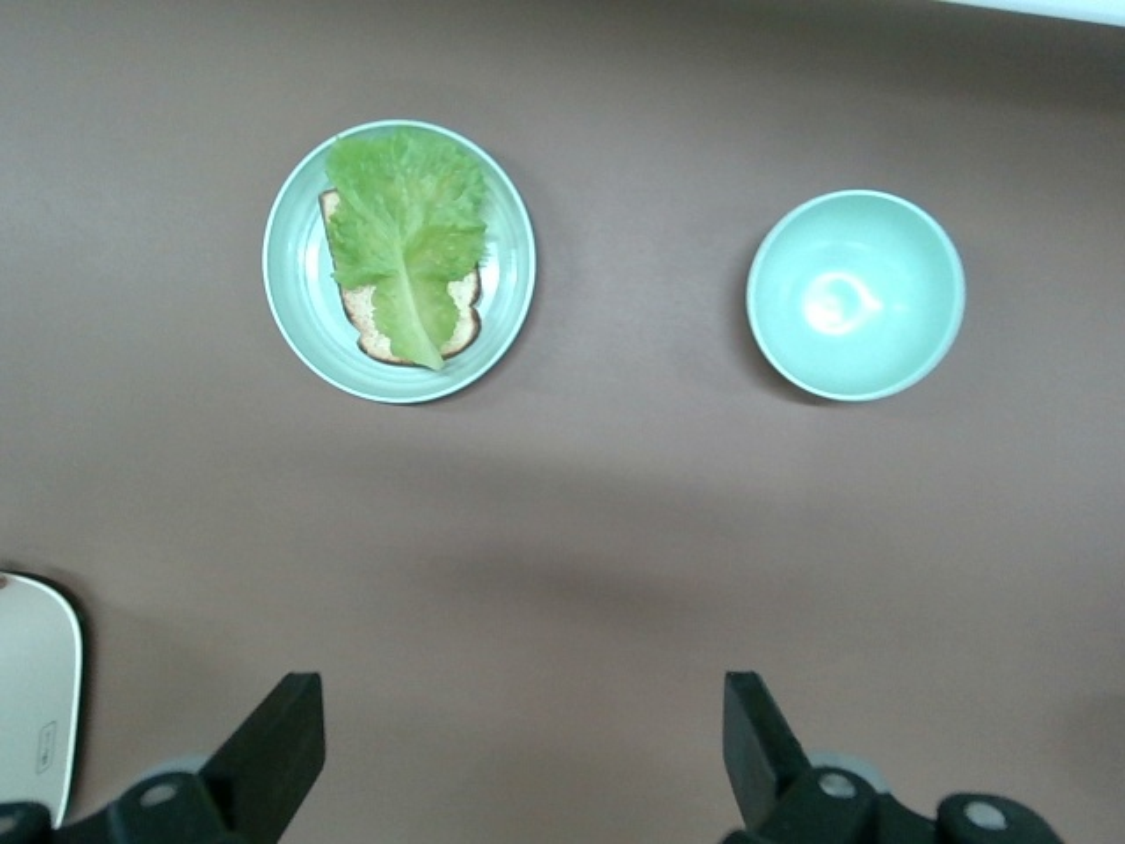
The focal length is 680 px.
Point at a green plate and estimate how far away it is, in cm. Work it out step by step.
Pixel: (303, 294)
Edge pixels: (399, 120), (399, 403)
Apparent size = 403 - 120 = 283 px
True size: about 20.0 cm
Depth = focal length * true size / apparent size = 680 * 20.0 / 283 = 48.1 cm
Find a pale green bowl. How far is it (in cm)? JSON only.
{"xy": [856, 276], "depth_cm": 47.3}
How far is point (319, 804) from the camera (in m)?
0.556
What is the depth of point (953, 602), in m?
0.502
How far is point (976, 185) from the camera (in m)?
0.476
